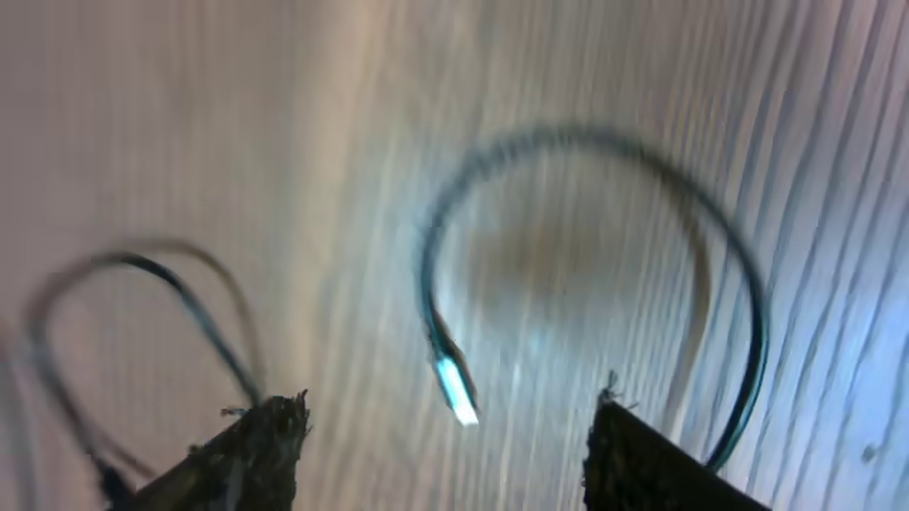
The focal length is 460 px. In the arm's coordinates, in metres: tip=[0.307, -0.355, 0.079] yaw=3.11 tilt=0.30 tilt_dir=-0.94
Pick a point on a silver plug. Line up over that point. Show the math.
Silver plug: at (455, 388)
Where the gripper would land: (493, 302)
Offset right in the picture ~ -0.015 m
Offset up in the picture ~ -0.037 m
Picture right, in the arm's axes = (cos(yaw), sin(yaw)) = (cos(3.11), sin(3.11)) = (-1.000, 0.032)
Picture up, in the arm's axes = (-sin(yaw), cos(yaw)) = (-0.032, -1.000)
Move = offset right * picture right + offset up * picture up = -0.015 * (-1.000, 0.032) + (-0.037) * (-0.032, -1.000) = (0.016, 0.037) m
Goal = tip + move = (0.307, -0.355) + (0.016, 0.037) = (0.323, -0.318) m
Distance to move = sqrt(0.016**2 + 0.037**2) = 0.040 m
Lined up already (within 0.02 m)? 0.040 >= 0.02, so no
